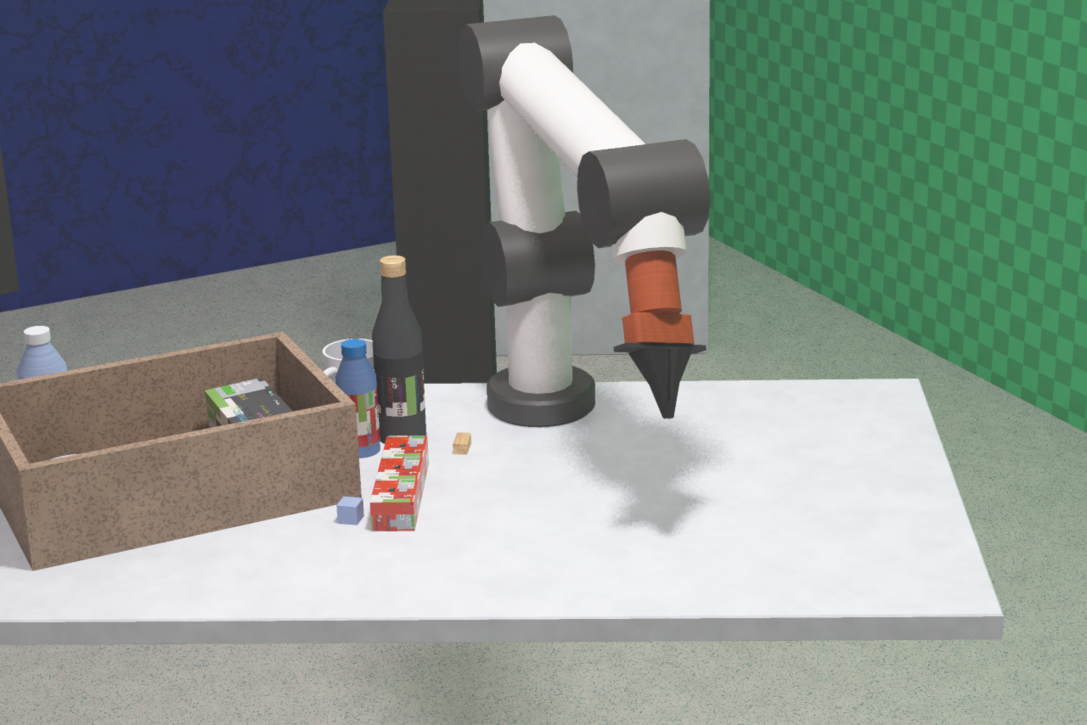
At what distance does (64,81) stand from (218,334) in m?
0.824

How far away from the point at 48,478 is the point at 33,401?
25.0 centimetres

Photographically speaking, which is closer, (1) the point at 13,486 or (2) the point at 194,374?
(1) the point at 13,486

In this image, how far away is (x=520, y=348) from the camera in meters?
2.545

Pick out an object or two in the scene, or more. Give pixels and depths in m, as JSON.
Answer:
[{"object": "bottle", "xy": [397, 356], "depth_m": 2.461}]

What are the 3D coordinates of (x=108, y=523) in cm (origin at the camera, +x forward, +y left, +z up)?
(224.3, 47.6, -17.6)

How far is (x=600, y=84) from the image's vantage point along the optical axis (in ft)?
16.598

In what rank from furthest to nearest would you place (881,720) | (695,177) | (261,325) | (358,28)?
(358,28)
(261,325)
(881,720)
(695,177)

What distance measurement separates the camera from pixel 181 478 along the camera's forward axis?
89.08 inches

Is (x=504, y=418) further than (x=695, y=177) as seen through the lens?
Yes

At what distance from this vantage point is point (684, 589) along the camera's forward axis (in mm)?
2147

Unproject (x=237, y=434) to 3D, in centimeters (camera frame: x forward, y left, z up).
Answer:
(227.4, 34.0, -8.0)

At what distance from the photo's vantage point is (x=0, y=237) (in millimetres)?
2652

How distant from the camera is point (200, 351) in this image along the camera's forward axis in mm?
2491

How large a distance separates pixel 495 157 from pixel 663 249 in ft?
1.278

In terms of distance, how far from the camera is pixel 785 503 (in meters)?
2.331

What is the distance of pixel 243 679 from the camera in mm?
3851

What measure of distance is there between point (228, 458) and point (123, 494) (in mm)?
122
